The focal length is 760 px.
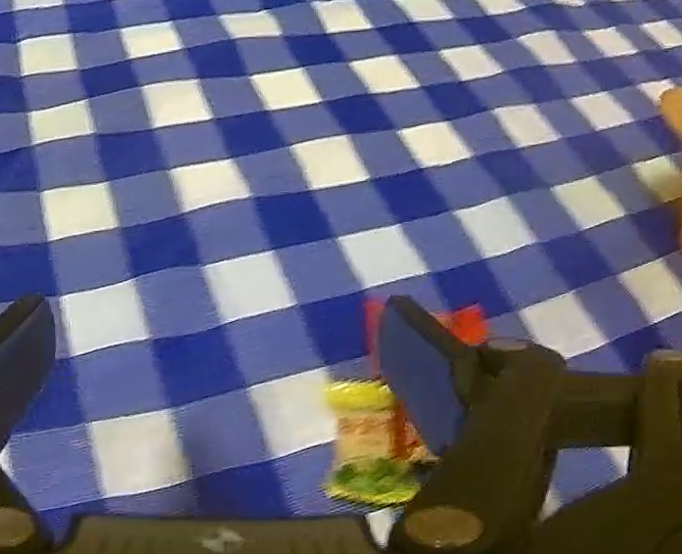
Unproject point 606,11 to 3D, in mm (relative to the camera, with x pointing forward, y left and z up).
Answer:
(465, -182, 166)

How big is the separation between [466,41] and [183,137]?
0.18 metres

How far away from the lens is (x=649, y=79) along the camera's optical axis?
419 mm

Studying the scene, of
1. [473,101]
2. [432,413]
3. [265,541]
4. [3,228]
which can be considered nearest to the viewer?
[265,541]

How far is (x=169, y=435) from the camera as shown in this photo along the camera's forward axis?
0.784 feet

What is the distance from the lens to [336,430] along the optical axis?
0.24 m

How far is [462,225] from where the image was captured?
1.047 ft

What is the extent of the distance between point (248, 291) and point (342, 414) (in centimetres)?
6.4

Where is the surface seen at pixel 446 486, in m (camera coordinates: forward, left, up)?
(0.073, -0.011, -0.021)

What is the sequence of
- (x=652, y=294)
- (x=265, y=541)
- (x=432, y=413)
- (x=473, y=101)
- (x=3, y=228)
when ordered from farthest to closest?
1. (x=473, y=101)
2. (x=652, y=294)
3. (x=3, y=228)
4. (x=432, y=413)
5. (x=265, y=541)

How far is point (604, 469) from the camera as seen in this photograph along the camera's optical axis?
0.807ft

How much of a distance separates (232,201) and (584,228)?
155mm

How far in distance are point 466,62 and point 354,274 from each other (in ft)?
0.54

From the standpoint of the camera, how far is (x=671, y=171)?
1.201 ft

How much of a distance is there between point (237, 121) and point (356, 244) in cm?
8.7

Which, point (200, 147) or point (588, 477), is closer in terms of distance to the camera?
point (588, 477)

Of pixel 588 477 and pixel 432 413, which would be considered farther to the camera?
pixel 588 477

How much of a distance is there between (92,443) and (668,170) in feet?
0.98

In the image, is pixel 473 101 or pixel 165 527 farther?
pixel 473 101

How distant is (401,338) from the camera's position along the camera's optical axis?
13.4cm

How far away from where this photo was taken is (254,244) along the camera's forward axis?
29.5cm

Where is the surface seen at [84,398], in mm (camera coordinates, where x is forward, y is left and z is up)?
(241, 83, -42)

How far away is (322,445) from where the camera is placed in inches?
9.70
